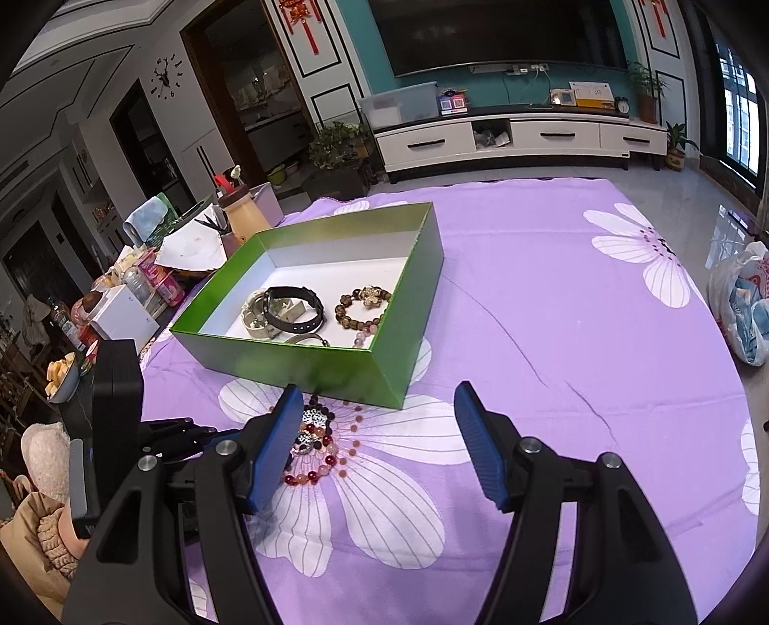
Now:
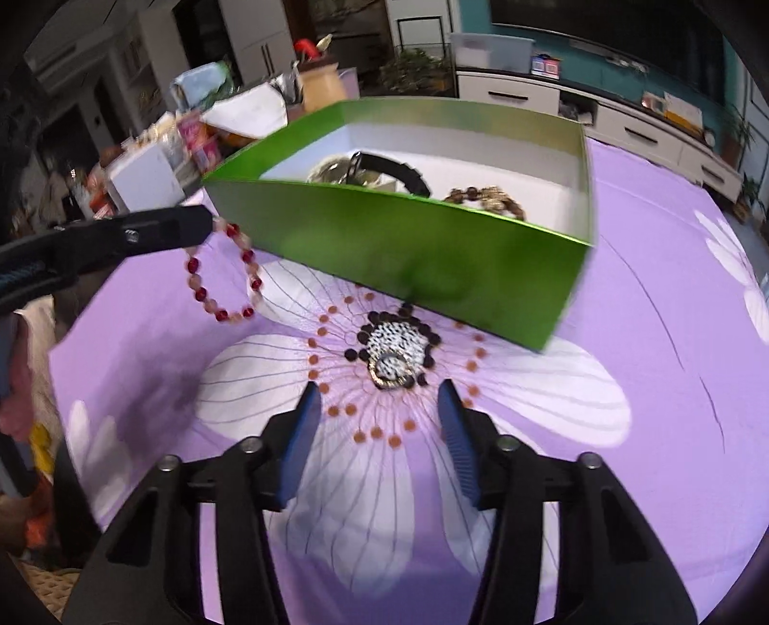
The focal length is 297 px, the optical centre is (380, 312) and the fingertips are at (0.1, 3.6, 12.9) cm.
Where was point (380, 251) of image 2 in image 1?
[294, 366]
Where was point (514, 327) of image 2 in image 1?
[380, 396]
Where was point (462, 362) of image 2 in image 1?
[348, 427]
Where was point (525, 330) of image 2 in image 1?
[387, 397]
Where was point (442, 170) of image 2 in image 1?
[342, 275]
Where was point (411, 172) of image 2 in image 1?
[309, 293]
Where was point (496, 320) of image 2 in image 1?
[368, 394]
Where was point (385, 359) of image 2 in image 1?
[303, 434]
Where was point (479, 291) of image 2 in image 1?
[356, 377]
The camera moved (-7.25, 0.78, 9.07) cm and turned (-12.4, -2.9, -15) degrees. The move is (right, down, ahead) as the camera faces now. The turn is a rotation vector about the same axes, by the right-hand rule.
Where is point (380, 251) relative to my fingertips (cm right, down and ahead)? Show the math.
Same point in image 1: (294, 366)
Lens distortion: too large to triangulate
Depth by eye ≈ 15.3 cm
Right of the camera = (x - centre x) × depth / focal length = (380 - 380) × 15.3 / 297 = 0.0 cm
Down from the camera = (y - centre y) × depth / focal length = (251 - 312) × 15.3 / 297 = -3.1 cm
Offset = (right, down, depth) - fingertips = (0.0, -3.1, 15.3) - (0.1, 3.6, 12.9) = (-0.1, -6.7, 2.4) cm
Between the fingers? no
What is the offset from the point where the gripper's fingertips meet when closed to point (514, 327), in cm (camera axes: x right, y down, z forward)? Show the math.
Same point in image 1: (380, 396)
Lens distortion: too large to triangulate
Depth by eye ≈ 13.9 cm
Right of the camera ≈ 6.8 cm
Down from the camera ≈ 0.7 cm
Offset = (right, down, depth) - fingertips = (6.8, 0.7, 13.9) - (0.1, 3.6, 12.9) = (6.7, -2.9, 1.0) cm
Between the fingers? no
